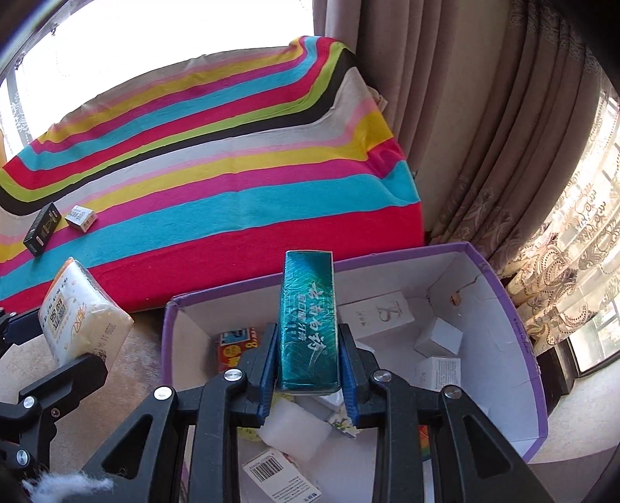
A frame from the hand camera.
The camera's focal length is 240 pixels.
**Question:** please estimate depth for the red-orange pack near (236, 346)
**Answer:** 22.0 centimeters

**Question:** Which one's nearer, the open purple box near (494, 342) or the teal box near (308, 321)?
**Answer:** the teal box

**Question:** what depth is point (348, 177) at
**Answer:** 27.5 centimeters

**Question:** I'd like to know the distance between the teal box near (308, 321) and the open purple box near (494, 342).
**Answer:** 22.9 centimeters

**Question:** How far is point (335, 201) from where the picture was taken?
**Answer:** 24.7 centimeters

**Question:** Figure out the depth difference between point (383, 239) and the closer point (190, 380)
**Answer:** 4.4 centimeters

**Question:** Could you estimate how far point (291, 455) is from the camera?
**Answer:** 16.3 centimeters

